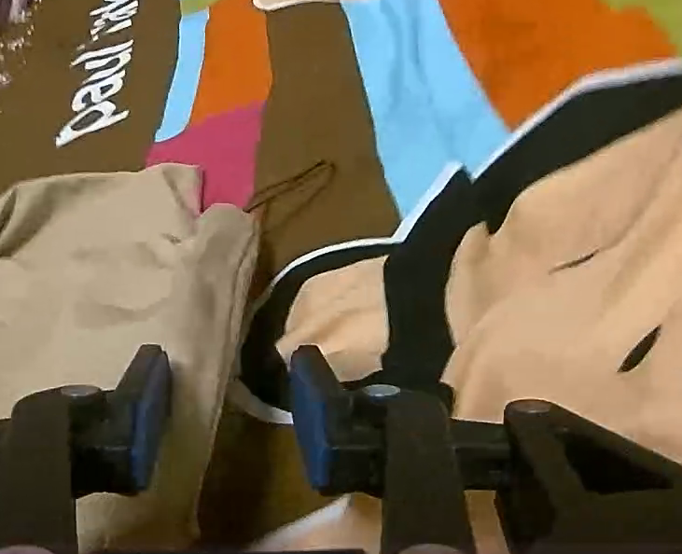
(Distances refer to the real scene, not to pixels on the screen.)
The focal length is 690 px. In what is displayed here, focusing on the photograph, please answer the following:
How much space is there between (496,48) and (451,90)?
0.041 m

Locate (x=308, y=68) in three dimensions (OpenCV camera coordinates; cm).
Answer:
(-2.1, -14.6, 47.7)

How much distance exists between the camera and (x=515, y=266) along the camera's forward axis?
0.827 ft

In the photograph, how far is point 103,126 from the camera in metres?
0.537

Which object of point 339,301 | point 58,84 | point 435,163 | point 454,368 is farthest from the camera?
point 58,84

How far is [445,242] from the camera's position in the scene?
0.273 meters

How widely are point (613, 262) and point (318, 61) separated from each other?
335 mm

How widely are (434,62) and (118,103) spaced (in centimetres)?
29.6

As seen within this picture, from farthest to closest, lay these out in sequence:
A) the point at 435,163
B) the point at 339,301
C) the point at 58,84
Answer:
the point at 58,84, the point at 435,163, the point at 339,301

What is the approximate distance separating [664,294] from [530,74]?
189 millimetres

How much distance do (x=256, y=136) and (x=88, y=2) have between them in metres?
0.588

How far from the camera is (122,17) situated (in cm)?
72.1

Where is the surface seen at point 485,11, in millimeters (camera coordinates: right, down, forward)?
(96, -164, 414)

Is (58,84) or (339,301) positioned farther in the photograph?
(58,84)

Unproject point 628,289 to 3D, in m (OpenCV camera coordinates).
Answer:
(0.079, 0.005, 0.181)

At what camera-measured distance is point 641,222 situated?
0.641ft

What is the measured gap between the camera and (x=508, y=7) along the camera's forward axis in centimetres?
39.1

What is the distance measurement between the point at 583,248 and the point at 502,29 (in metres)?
0.195

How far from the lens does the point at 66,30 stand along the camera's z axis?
30.75 inches

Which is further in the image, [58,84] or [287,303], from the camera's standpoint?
[58,84]

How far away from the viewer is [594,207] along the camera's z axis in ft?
0.835

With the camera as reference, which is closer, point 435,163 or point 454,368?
point 454,368

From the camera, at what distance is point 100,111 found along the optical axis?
22.09 inches
